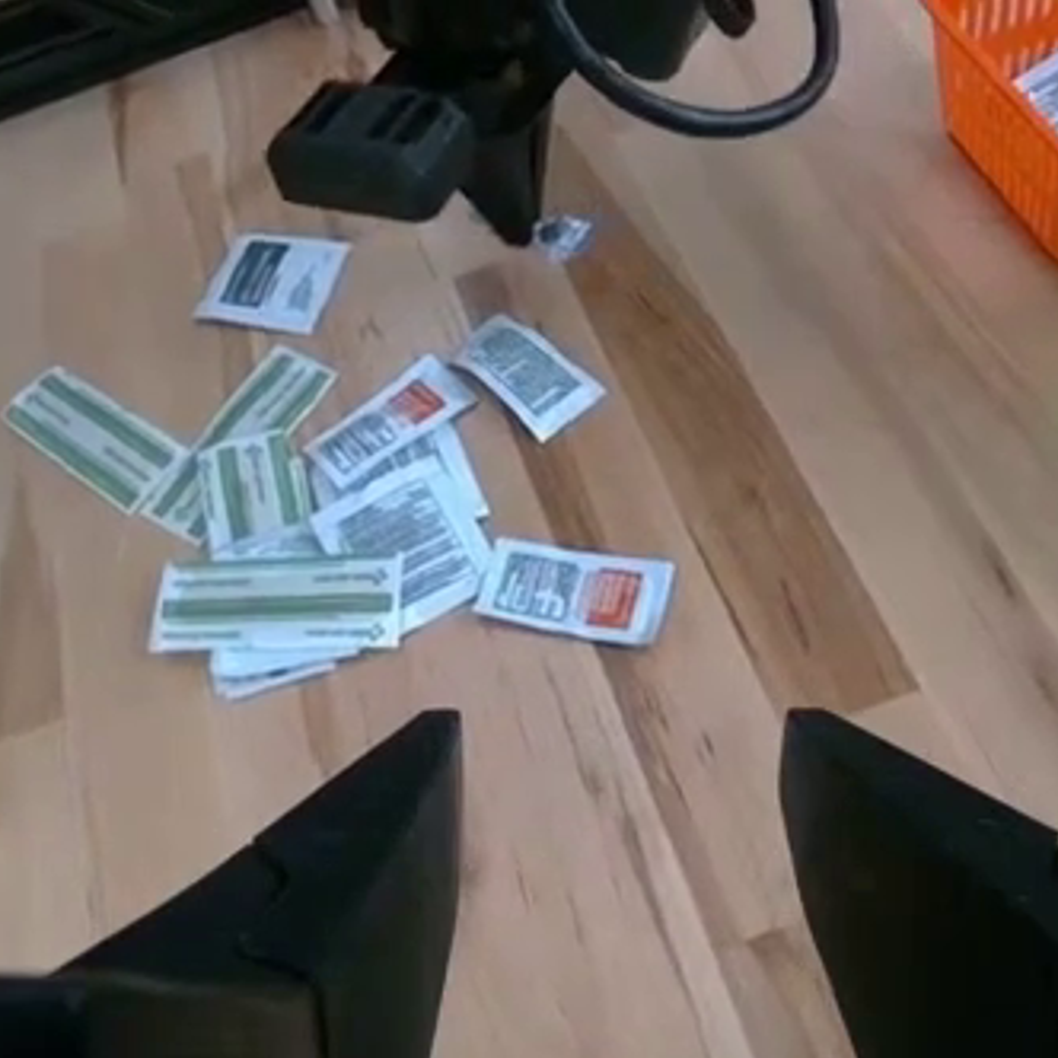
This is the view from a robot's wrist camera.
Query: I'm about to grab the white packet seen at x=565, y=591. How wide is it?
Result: 1.2 inches
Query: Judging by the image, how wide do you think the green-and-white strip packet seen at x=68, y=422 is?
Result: 1.3 inches
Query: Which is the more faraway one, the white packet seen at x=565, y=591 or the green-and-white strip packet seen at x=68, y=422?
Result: The green-and-white strip packet
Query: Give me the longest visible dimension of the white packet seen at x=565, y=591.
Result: 2.4 inches
